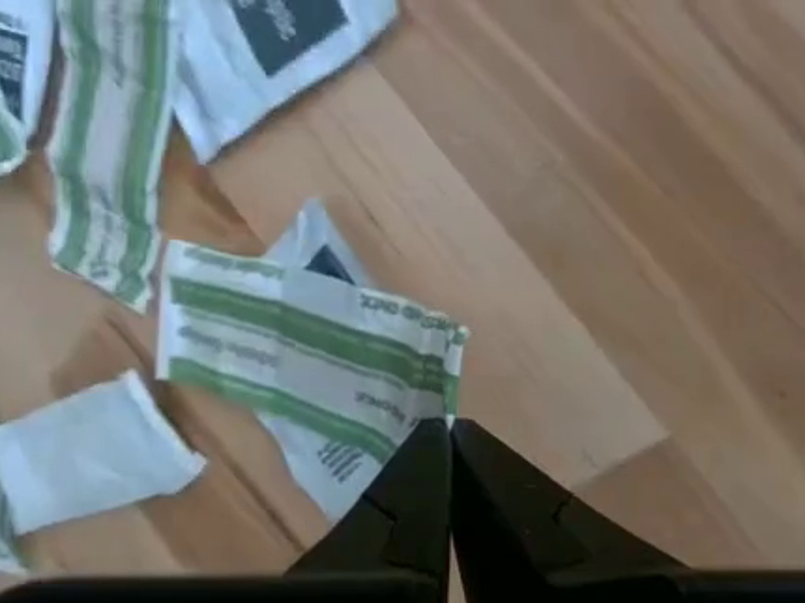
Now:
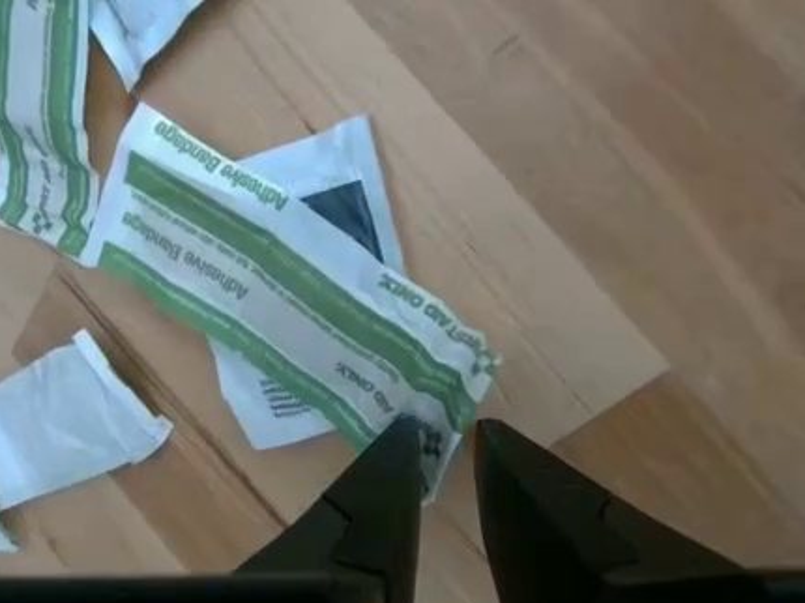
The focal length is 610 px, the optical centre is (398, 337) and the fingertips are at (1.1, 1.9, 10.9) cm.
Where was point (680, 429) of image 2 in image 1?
[673, 487]
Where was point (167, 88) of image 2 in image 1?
[241, 167]
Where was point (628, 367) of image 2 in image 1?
[631, 433]
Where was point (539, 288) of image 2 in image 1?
[561, 363]
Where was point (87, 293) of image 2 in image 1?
[137, 338]
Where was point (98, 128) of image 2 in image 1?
[169, 192]
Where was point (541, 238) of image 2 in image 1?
[566, 324]
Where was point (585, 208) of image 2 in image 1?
[606, 307]
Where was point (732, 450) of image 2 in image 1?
[716, 506]
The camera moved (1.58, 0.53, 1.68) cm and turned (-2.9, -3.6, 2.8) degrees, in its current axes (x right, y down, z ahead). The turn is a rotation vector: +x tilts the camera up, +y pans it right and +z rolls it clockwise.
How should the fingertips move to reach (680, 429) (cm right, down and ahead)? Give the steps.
In image 1: (673, 487)
Lens distortion: small
Corrected for the turn = (673, 487) rotated by (2.9, 3.6, -2.8) degrees = (724, 444)
Disparity in x = 724 - 680 = 44 px
Pixels from centre = 724 - 398 = 326 px
Depth = (focal length * move right - pixels from centre * move ahead) / disparity = (610 * 1.58 - 326 * 1.68) / 44 = (963.8 - 547.68) / 44 = 416.12 / 44 = 9.5 cm
Right of the camera = (x - centre x) * depth / focal length = (680 - 398) * 9.5 / 610 = 4.4 cm
Down from the camera = (y - centre y) * depth / focal length = (429 - 337) * 9.5 / 610 = 1.4 cm
Offset = (right, down, depth) - fingertips = (4.4, 1.4, 9.5) - (1.1, 1.9, 10.9) = (3.3, -0.5, -1.4) cm
Between the fingers? maybe
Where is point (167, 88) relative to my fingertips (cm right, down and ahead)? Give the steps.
In image 1: (241, 167)
Lens distortion: small
Corrected for the turn = (241, 167) rotated by (2.9, 3.6, -2.8) degrees = (270, 143)
Disparity in x = 270 - 167 = 103 px
Pixels from centre = 270 - 398 = -128 px
Depth = (focal length * move right - pixels from centre * move ahead) / disparity = (610 * 1.58 - (-128) * 1.68) / 103 = (963.8 - (-215.04)) / 103 = 1178.84 / 103 = 11.4 cm
Right of the camera = (x - centre x) * depth / focal length = (167 - 398) * 11.4 / 610 = -4.3 cm
Down from the camera = (y - centre y) * depth / focal length = (88 - 337) * 11.4 / 610 = -4.7 cm
Offset = (right, down, depth) - fingertips = (-4.3, -4.7, 11.4) - (1.1, 1.9, 10.9) = (-5.4, -6.6, 0.5) cm
Between the fingers? no
